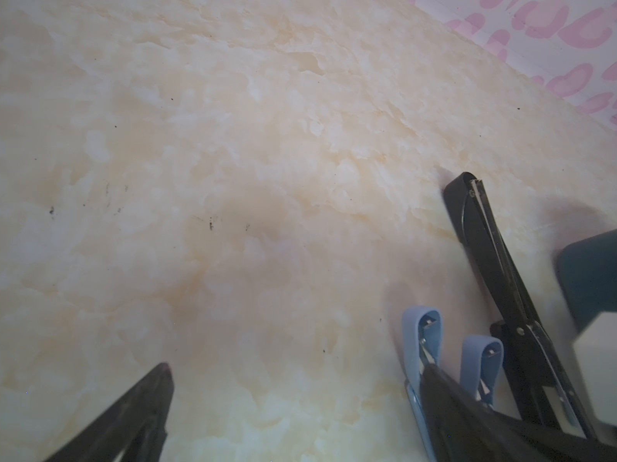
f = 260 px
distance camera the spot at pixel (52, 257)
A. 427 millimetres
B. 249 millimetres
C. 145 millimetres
C. 145 millimetres
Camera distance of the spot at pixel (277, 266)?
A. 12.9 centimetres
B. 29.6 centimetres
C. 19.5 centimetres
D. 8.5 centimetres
C. 19.5 centimetres
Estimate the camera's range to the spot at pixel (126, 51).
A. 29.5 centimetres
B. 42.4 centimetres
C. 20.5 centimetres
C. 20.5 centimetres
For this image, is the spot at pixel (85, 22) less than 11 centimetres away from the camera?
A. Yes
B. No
B. No
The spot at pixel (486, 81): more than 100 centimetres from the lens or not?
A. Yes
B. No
B. No
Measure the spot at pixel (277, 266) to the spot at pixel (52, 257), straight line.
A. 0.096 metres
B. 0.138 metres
B. 0.138 metres
